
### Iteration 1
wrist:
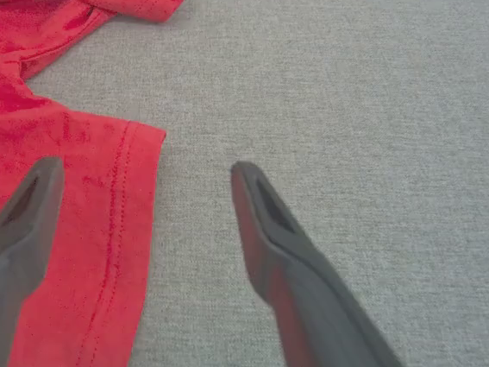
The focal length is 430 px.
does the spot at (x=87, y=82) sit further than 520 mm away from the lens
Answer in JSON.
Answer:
{"value": false}

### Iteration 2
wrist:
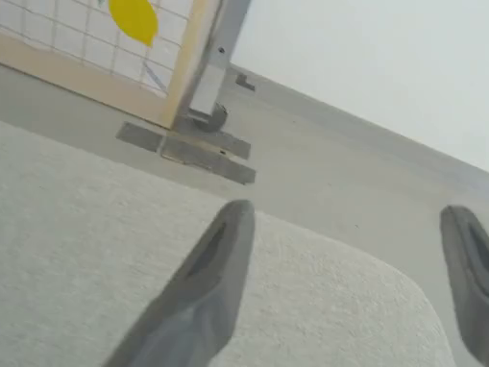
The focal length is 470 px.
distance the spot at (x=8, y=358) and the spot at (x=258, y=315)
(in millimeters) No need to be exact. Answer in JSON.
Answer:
{"value_mm": 137}
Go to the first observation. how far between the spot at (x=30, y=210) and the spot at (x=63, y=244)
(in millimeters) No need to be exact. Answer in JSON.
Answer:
{"value_mm": 102}
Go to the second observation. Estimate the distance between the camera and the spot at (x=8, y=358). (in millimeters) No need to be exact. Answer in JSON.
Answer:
{"value_mm": 252}
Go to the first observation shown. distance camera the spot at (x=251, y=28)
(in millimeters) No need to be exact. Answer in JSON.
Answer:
{"value_mm": 269}
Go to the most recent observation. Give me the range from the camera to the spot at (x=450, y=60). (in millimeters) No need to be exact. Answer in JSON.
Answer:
{"value_mm": 913}
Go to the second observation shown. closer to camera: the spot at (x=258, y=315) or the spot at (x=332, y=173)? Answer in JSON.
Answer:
{"value": "spot at (x=258, y=315)"}
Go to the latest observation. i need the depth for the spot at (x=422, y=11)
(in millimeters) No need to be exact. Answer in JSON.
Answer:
{"value_mm": 858}
